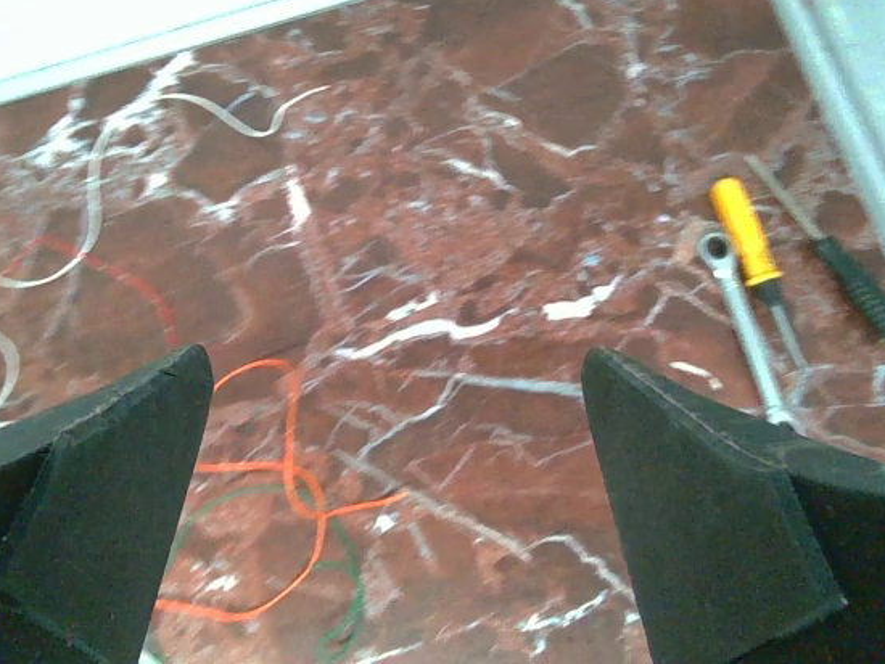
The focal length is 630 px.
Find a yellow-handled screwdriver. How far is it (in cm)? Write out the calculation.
Pixel: (729, 198)
Edge pixels: (721, 179), (802, 368)
Size in the image = √((802 - 721)² + (368 - 179)²) = 206 px
Physical size ≈ 12.8 cm
Distance from the camera = focal length × physical size / size in the image = 630 × 12.8 / 206 = 39.1 cm
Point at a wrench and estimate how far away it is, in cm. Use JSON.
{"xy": [715, 250], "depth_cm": 40.7}
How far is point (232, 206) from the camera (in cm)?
46.8
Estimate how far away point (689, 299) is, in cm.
40.6
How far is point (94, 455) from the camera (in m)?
0.091
